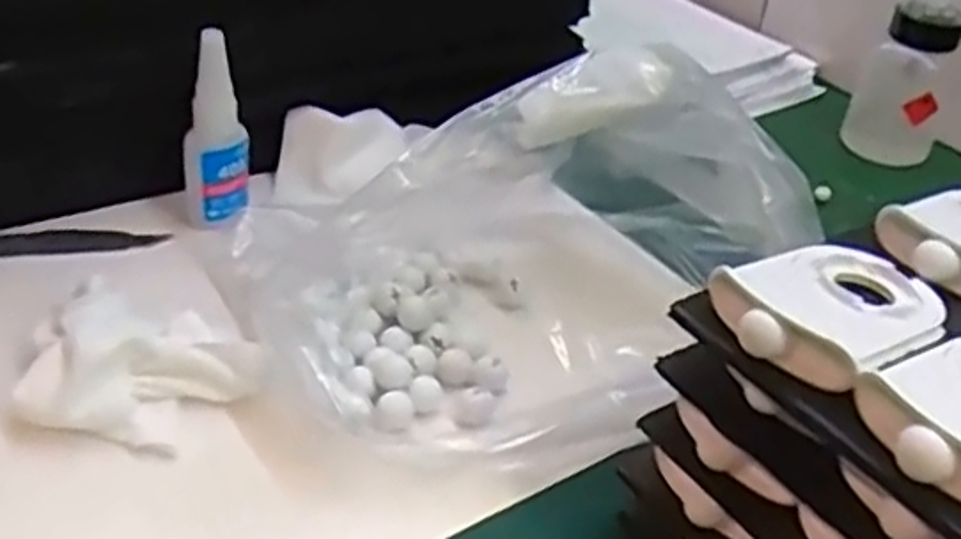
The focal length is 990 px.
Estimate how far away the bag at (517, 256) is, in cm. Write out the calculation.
Edges: (295, 398), (800, 168)
Real size ≈ 26.0 cm
Apparent size = √((800 − 295)² + (398 − 168)²) = 555 px
Depth = focal length × real size / apparent size = 990 × 26.0 / 555 = 46.4 cm
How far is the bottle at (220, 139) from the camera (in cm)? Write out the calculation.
Edges: (215, 27), (215, 226)
Real size ≈ 10.1 cm
Apparent size = 226 − 27 = 199 px
Depth = focal length × real size / apparent size = 990 × 10.1 / 199 = 50.2 cm
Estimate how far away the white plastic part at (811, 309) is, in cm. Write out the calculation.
Edges: (720, 265), (904, 355)
Real size ≈ 7.0 cm
Apparent size = √((904 − 720)² + (355 − 265)²) = 205 px
Depth = focal length × real size / apparent size = 990 × 7.0 / 205 = 33.8 cm
